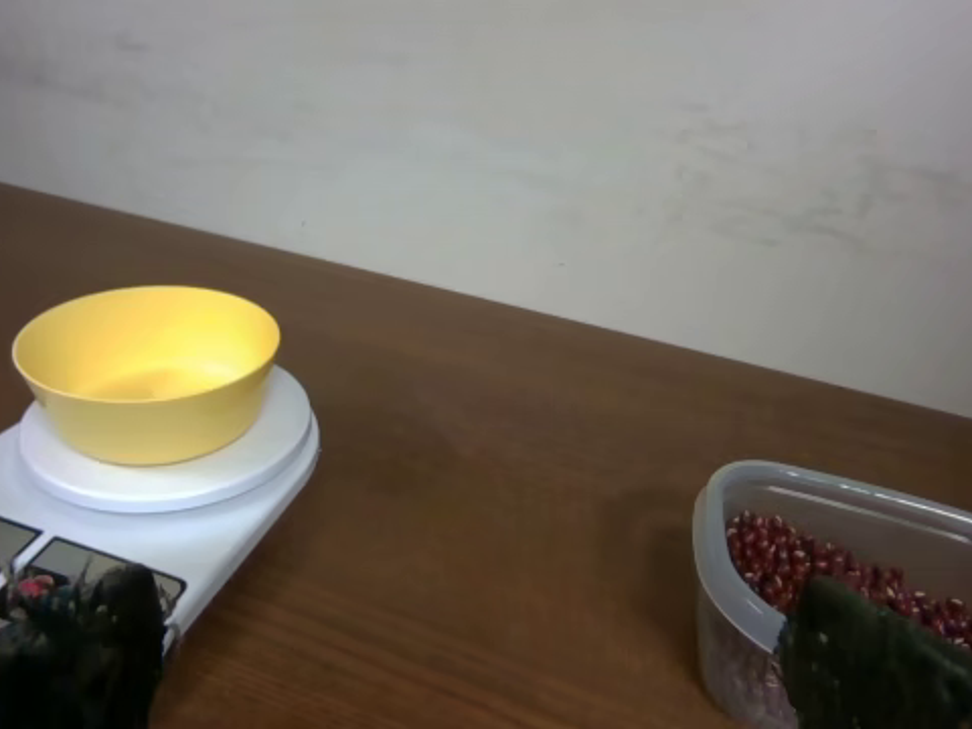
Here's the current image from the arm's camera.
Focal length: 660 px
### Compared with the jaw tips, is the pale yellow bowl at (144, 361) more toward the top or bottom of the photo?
top

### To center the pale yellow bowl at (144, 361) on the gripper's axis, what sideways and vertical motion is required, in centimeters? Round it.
left 19 cm, down 8 cm

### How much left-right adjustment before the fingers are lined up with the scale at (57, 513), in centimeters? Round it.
left 19 cm

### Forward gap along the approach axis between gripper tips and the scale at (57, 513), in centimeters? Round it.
17 cm

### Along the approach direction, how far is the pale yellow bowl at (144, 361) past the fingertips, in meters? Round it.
0.26 m

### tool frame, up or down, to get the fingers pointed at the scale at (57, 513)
down

